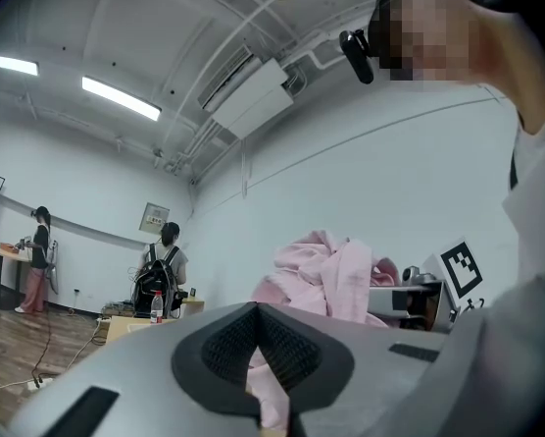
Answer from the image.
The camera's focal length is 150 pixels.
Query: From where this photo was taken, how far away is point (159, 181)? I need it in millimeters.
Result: 2567
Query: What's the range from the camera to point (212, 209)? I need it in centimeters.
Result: 231.4
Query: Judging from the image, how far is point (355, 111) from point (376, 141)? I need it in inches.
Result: 18.7
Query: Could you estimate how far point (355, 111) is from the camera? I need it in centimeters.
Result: 119.1
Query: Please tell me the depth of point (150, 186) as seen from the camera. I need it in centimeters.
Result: 240.6
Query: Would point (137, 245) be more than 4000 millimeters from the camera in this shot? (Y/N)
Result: N.
